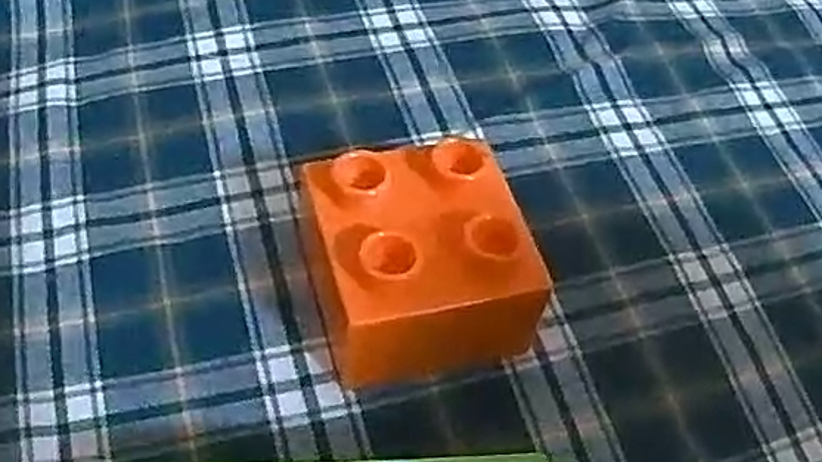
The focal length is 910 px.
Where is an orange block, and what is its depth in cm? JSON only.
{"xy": [431, 278], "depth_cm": 13.0}
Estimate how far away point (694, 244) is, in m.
0.158
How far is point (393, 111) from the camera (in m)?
0.176
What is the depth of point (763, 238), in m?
0.159
